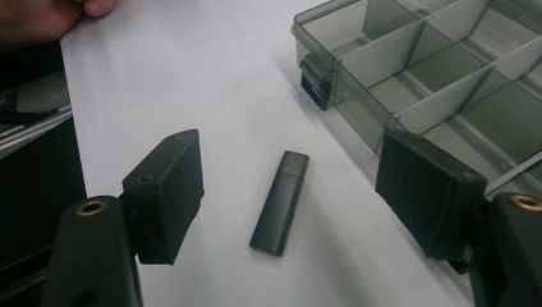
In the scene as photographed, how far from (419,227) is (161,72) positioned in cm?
21.9

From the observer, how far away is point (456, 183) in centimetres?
6.9

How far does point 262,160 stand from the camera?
0.179 m

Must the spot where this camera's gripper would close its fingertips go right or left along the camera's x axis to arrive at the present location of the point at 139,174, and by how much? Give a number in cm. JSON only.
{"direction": "left", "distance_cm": 4.3}

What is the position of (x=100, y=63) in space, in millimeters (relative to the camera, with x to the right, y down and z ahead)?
(-151, -80, 245)

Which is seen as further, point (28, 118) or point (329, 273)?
point (28, 118)

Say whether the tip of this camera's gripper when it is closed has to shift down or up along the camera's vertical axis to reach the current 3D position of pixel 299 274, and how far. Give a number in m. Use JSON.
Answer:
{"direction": "down", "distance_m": 0.056}

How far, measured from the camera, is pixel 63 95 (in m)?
1.186

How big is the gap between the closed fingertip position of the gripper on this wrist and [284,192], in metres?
0.047

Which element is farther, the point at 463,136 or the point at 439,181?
the point at 463,136

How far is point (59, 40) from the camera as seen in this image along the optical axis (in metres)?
0.272

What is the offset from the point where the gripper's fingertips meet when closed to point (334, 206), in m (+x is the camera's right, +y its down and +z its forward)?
(0.028, 0.024, 0.046)

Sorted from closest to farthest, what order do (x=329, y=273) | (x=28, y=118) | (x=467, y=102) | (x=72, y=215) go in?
(x=72, y=215)
(x=329, y=273)
(x=467, y=102)
(x=28, y=118)

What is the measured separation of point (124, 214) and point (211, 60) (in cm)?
18.6

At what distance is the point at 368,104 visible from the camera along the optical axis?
0.475ft

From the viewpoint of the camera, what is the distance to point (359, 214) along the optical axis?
155 millimetres

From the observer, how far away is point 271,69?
0.713 feet

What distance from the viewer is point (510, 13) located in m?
0.185

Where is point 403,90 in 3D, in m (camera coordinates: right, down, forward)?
(0.093, -0.044, 0.194)

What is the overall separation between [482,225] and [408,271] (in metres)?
0.082

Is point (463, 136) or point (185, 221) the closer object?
point (185, 221)

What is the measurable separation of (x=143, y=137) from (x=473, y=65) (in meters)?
0.212

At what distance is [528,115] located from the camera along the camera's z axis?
0.140m

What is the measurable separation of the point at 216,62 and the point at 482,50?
203 mm

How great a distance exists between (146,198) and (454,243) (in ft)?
0.274

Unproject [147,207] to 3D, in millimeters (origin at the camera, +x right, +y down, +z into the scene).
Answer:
(-32, 14, 72)

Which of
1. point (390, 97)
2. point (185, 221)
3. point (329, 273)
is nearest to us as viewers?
point (185, 221)
